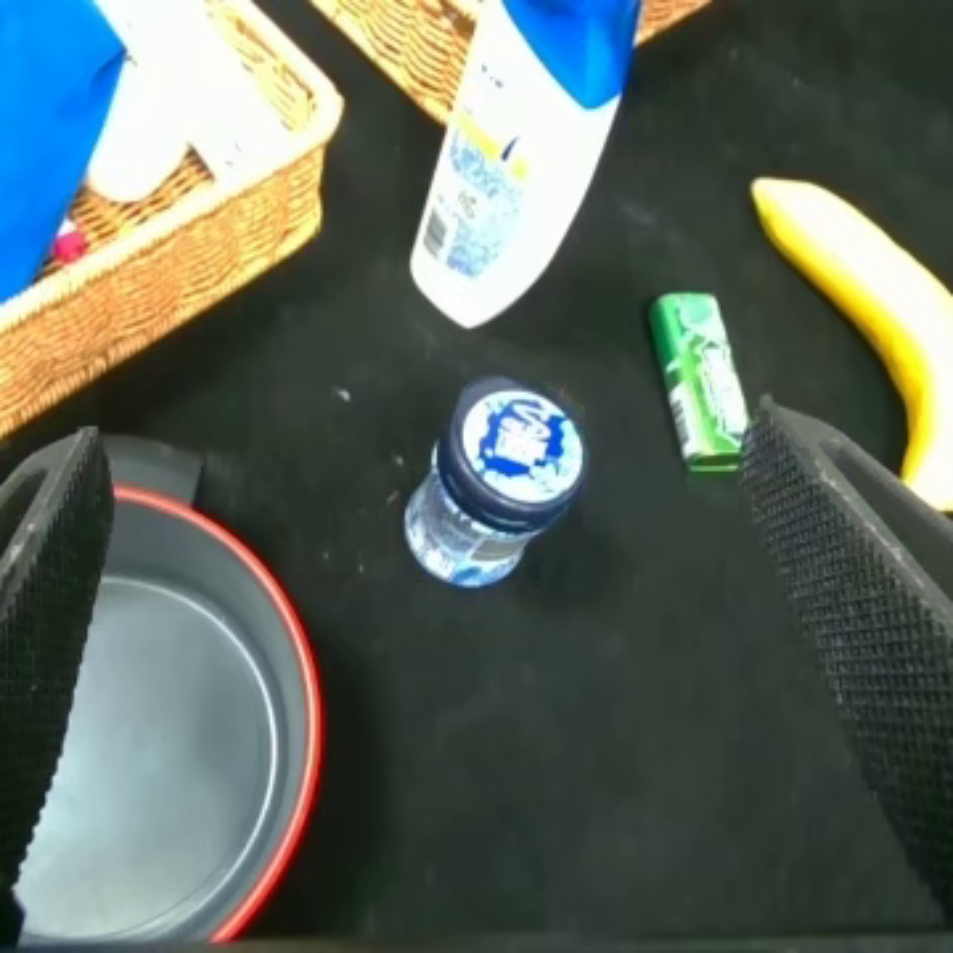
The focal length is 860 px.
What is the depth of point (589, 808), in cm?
30.6
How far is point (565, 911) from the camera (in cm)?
29.0
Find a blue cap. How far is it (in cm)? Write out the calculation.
Position in the image: (512, 448)
Edge pixels: (448, 426), (576, 490)
Apparent size = √((576 − 448)² + (490 − 426)²) = 143 px
Real size ≈ 4.5 cm
Distance = focal length × real size ÷ apparent size = 860 × 4.5 ÷ 143 = 27.1 cm
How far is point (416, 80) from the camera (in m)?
0.436
